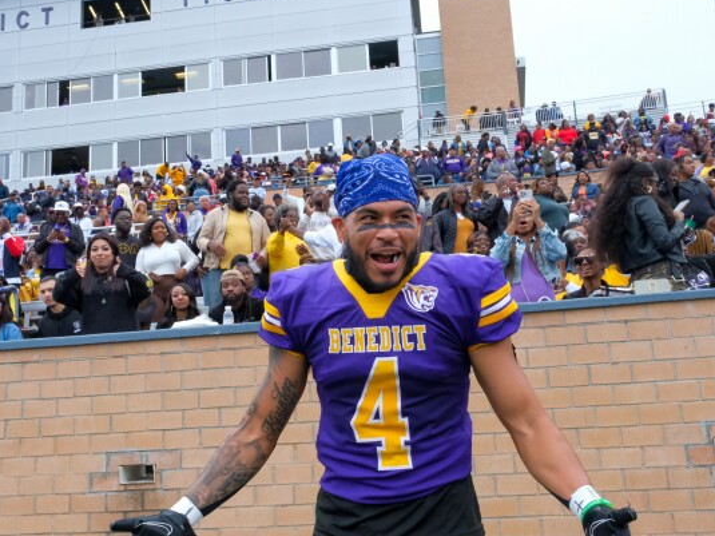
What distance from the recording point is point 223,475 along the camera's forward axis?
305 centimetres

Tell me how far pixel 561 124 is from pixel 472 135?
13.6 feet

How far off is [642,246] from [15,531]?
4.99 metres

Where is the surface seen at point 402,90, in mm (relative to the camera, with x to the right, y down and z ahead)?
(1740, -6855, 34535)

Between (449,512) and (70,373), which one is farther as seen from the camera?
(70,373)

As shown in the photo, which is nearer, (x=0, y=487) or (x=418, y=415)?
(x=418, y=415)

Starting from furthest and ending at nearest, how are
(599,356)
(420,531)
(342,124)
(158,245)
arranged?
(342,124)
(158,245)
(599,356)
(420,531)

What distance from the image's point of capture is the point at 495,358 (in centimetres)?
296

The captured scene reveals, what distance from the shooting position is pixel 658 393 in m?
5.76

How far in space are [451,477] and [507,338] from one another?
493mm

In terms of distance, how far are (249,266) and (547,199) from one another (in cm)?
410

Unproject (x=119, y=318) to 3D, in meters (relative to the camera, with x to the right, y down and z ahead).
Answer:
(-1.94, 0.41, 7.20)

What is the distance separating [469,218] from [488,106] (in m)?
29.6

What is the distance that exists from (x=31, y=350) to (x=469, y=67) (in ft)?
113

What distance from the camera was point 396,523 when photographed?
2.78 meters

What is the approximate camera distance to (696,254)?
7694 mm

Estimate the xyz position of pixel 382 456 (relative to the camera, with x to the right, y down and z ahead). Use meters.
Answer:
(0.08, 0.60, 2.84)

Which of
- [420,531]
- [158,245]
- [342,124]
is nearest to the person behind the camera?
[420,531]

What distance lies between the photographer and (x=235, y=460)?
3087mm

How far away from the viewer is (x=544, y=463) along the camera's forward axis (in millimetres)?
2893

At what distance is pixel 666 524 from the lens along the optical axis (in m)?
5.59

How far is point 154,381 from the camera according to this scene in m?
6.27

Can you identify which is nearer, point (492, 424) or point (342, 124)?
point (492, 424)
